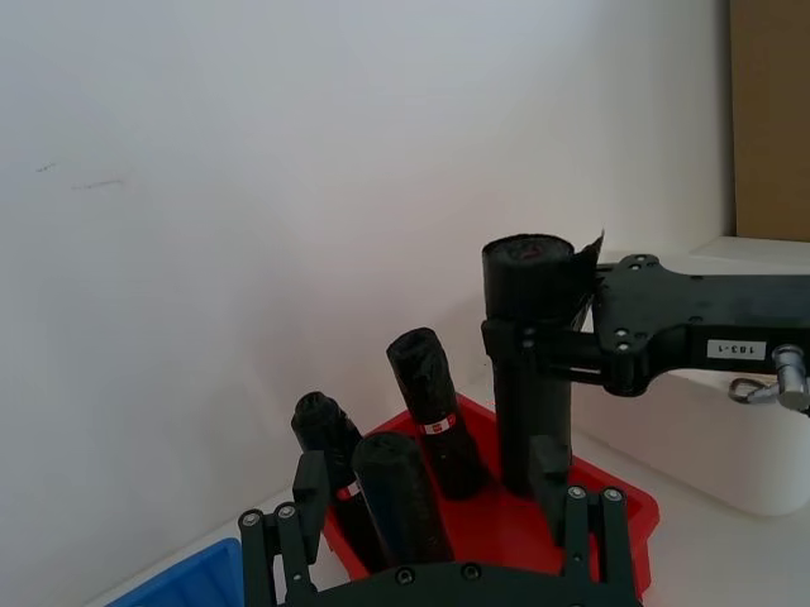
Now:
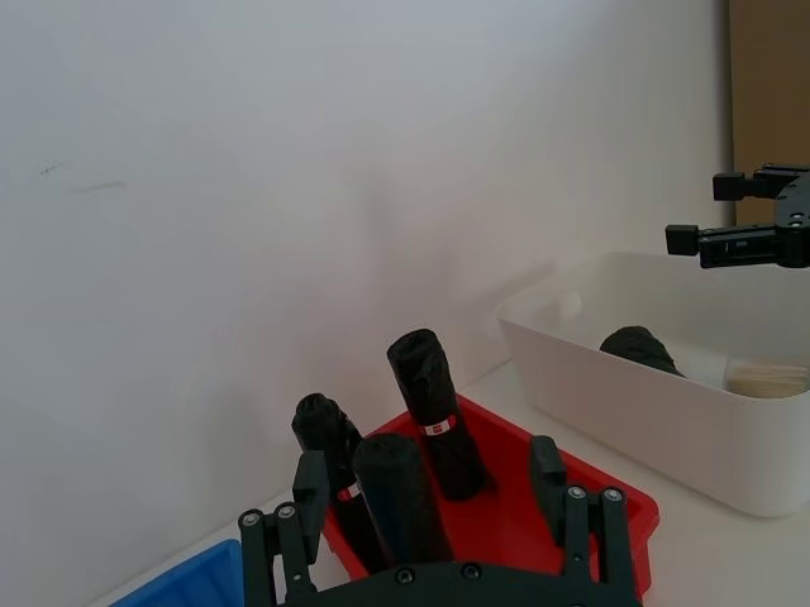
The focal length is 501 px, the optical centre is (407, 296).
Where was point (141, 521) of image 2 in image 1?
[140, 520]
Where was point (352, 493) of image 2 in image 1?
[352, 492]
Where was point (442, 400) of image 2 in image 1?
[442, 398]
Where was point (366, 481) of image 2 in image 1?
[366, 480]
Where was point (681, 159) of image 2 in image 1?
[682, 158]
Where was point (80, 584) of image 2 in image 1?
[80, 583]
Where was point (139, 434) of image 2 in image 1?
[139, 432]
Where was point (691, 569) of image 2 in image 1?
[692, 569]
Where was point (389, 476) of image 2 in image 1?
[388, 475]
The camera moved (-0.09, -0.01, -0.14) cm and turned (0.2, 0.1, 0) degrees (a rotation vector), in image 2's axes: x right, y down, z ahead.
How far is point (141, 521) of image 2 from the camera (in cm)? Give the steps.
Same point in image 1: (140, 520)
Lens distortion: small
Corrected for the turn = (140, 520) rotated by (-0.2, -0.1, 0) degrees = (138, 522)
Parallax in x = 138 - 141 = -3 px, too small to triangulate
Depth by eye ~ 47.6 cm
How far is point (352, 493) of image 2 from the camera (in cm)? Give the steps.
Same point in image 1: (352, 492)
Lens distortion: small
Corrected for the turn = (352, 492) rotated by (-0.2, -0.1, 0) degrees = (351, 494)
Parallax in x = 351 - 352 = -1 px, too small to triangulate
Depth by eye ~ 37.3 cm
